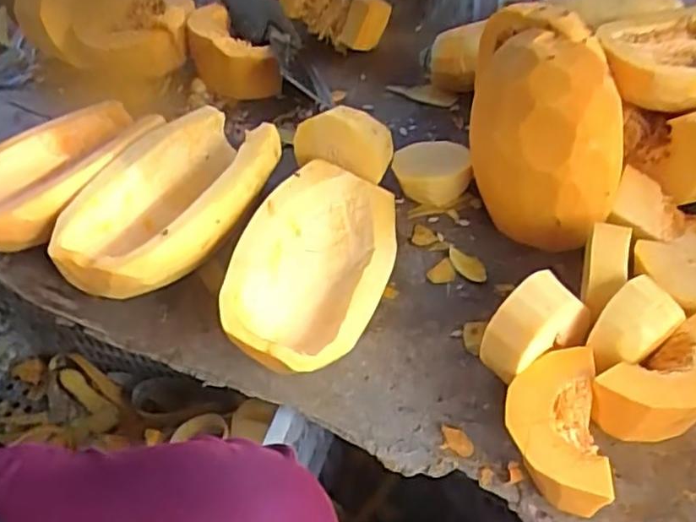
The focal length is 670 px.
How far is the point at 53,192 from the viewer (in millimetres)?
687

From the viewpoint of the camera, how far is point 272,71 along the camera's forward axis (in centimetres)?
82.8

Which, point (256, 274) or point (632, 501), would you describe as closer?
point (632, 501)

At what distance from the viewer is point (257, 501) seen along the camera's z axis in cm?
35.8

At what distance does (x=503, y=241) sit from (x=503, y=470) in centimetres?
24.7

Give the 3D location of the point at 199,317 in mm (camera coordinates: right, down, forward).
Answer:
(-145, 55, 660)

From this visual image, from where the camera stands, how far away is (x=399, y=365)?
0.613m

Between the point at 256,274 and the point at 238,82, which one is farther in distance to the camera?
the point at 238,82

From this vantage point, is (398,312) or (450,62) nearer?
(398,312)

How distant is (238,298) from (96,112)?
0.356 m

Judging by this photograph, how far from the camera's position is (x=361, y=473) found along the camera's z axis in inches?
32.81

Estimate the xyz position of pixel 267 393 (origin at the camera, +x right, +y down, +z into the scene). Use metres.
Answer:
(-0.073, 0.120, 0.609)

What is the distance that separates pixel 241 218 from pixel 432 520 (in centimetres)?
42.5

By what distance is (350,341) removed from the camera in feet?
1.955

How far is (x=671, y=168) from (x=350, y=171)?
316mm

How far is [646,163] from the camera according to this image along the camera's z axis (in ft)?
2.140

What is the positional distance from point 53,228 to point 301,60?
38.8 cm

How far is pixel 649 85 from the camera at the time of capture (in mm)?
601

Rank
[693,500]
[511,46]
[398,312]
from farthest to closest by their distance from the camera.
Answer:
[398,312]
[511,46]
[693,500]

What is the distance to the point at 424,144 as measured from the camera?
0.755 m

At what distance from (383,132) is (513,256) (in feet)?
0.618

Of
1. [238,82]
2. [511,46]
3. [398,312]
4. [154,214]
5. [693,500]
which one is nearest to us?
[693,500]

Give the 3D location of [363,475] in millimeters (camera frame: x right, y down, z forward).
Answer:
(20, 268, 831)
